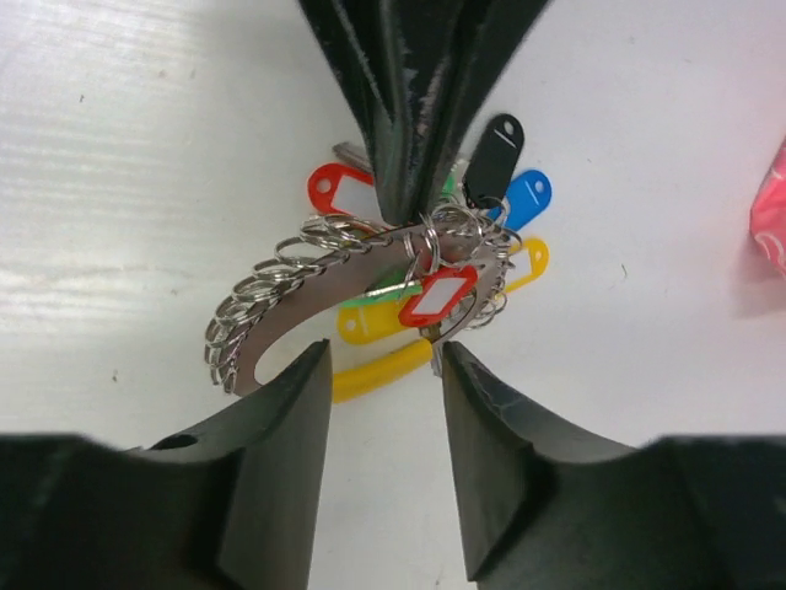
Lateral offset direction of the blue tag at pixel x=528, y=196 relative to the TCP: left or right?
Right.
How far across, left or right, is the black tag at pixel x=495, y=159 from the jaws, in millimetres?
Right 50 mm.
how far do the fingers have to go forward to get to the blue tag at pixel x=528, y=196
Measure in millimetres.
106 mm.
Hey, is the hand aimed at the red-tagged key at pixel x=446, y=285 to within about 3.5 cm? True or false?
True.
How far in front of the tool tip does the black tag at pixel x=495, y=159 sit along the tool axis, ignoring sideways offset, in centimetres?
10.9 cm.
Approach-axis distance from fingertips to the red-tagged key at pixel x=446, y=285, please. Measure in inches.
1.0 in.
